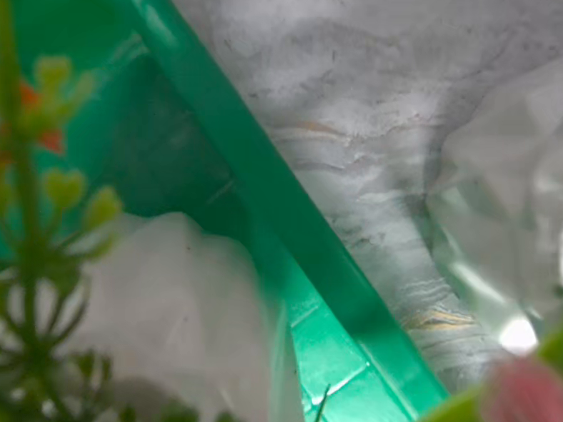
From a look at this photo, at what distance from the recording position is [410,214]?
174mm

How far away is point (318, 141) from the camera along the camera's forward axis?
0.17 m

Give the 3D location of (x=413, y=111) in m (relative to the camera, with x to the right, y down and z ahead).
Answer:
(0.046, -0.033, 0.171)

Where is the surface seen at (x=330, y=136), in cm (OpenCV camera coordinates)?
(1.7, -2.5, 17.3)

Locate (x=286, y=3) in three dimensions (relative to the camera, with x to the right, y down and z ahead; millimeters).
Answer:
(1, -68, 171)

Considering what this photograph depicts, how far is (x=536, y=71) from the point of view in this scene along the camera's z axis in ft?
0.55

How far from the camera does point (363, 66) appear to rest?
6.73 inches

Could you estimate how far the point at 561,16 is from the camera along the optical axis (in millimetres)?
165

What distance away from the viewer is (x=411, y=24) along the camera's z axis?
0.17 meters

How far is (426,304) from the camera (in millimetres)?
176

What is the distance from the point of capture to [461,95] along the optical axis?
0.17 m

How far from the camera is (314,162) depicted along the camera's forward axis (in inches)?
6.87
